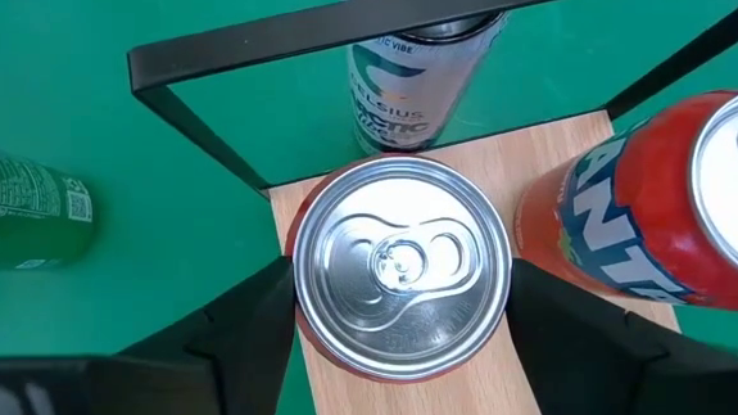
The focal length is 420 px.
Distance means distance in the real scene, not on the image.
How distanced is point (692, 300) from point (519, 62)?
0.655ft

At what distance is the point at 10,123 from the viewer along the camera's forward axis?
275 millimetres

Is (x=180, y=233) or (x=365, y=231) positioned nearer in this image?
(x=365, y=231)

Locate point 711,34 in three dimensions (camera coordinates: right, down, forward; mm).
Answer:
(135, -68, 164)

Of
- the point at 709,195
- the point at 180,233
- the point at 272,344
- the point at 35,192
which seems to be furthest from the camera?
the point at 180,233

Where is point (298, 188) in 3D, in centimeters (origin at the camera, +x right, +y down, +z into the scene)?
(-3.8, -1.0, 22.6)

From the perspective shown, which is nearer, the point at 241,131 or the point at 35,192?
the point at 35,192

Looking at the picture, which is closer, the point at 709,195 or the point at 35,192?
the point at 709,195

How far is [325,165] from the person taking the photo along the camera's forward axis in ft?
0.885

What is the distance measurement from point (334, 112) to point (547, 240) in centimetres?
15.7

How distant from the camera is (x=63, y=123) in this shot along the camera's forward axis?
0.275 metres

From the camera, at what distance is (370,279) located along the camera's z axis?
4.12 inches

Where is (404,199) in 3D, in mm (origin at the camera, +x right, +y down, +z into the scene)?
(9, -2, 108)

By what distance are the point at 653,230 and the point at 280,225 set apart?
0.166 meters

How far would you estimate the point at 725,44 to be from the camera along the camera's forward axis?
0.160 m

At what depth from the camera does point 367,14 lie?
98 mm

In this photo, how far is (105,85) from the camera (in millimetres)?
277

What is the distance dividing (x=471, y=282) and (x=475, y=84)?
0.204m

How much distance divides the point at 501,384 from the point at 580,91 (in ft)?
0.634

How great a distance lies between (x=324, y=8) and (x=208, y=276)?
0.690 feet

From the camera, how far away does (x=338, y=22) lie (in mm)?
98

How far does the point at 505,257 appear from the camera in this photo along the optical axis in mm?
105

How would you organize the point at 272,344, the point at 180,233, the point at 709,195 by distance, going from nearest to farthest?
the point at 272,344, the point at 709,195, the point at 180,233
